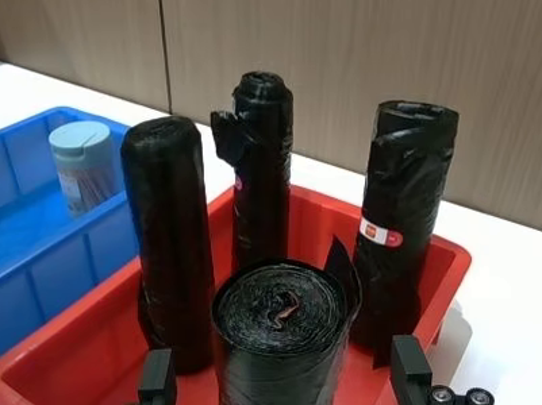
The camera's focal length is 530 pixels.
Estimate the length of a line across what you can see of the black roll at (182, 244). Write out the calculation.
Real span ~ 3.7 cm
Opposite edges: (140, 248), (208, 242)
Span in the image = sqrt((208 - 140)**2 + (248 - 242)**2) = 68 px
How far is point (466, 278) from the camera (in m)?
0.43
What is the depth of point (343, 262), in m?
0.18
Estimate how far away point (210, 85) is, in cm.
61.5
